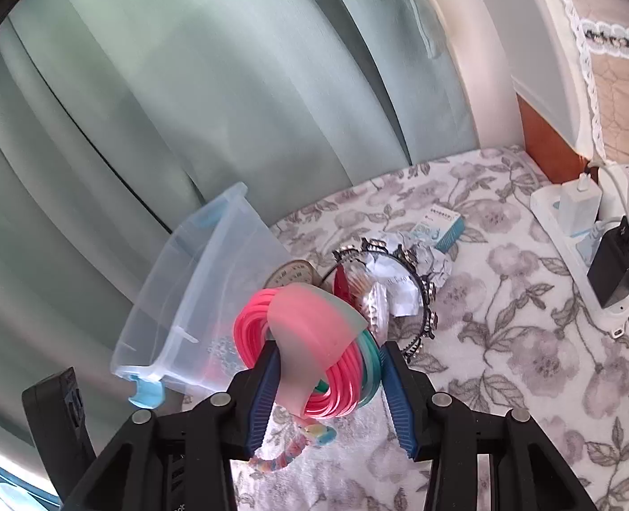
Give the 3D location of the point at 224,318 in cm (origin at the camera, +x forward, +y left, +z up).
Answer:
(30.1, 10.5, -7.1)

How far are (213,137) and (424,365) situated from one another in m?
0.441

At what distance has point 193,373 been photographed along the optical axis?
9.62 inches

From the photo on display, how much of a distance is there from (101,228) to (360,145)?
491 mm

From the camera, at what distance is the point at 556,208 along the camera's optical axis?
8.42 inches

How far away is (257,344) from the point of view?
0.129 metres

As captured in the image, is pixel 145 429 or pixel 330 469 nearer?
pixel 145 429

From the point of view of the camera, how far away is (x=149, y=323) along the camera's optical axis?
0.375 metres

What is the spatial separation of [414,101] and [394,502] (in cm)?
49.1

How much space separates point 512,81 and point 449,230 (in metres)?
0.256

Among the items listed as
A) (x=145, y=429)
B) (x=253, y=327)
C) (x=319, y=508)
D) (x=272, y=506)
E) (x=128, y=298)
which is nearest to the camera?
(x=145, y=429)

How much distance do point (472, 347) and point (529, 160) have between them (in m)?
0.314

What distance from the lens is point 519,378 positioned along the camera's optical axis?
17.2cm

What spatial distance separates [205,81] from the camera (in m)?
0.326

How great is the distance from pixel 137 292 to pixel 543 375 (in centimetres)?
61.0

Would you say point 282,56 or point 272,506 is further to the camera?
point 282,56

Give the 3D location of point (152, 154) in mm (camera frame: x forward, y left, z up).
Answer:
(430, 307, 196)

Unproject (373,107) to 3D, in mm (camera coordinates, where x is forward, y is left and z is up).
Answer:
(354, -83, 219)

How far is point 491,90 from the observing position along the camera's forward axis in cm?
31.3

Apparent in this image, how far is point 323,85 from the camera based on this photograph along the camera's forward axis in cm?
33.3

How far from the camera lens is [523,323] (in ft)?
0.655

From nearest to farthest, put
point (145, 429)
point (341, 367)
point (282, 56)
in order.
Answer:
point (145, 429) → point (341, 367) → point (282, 56)

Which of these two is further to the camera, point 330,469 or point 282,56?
point 282,56
